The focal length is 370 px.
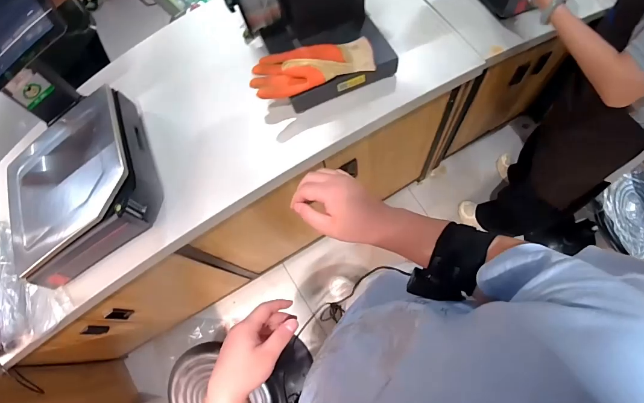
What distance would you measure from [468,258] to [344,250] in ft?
3.827

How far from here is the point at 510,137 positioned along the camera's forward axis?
60.09 inches

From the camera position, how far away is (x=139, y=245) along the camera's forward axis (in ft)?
2.457

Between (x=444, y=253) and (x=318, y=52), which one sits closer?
(x=444, y=253)

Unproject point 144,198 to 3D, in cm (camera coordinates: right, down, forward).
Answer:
(-36.2, -0.7, 69.3)

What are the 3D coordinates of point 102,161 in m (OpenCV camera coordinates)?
(-0.420, -0.075, 0.617)

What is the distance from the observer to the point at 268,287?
1.455m

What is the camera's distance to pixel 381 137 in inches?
35.60

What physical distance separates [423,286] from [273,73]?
0.505m

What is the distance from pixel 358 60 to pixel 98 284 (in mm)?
760

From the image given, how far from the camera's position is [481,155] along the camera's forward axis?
1543 millimetres

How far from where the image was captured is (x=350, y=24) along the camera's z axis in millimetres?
784

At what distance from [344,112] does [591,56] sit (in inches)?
19.69

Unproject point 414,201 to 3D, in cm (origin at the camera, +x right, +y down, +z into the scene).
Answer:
(38.8, -0.1, 153.2)

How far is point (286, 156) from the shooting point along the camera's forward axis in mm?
741

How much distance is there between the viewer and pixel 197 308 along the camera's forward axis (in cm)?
142.9

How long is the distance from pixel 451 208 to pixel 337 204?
46.56 inches

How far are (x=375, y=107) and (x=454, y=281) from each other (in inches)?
18.56

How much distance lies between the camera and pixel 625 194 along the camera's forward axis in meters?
0.891
